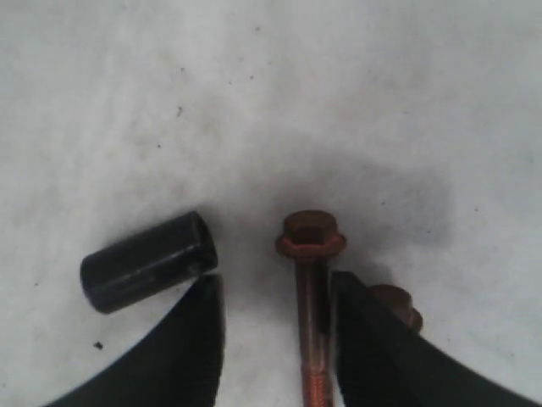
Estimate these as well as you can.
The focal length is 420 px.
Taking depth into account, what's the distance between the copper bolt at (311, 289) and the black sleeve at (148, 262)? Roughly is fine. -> 4cm.
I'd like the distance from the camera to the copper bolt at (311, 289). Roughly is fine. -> 12cm.
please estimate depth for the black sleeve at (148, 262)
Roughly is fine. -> 11cm.
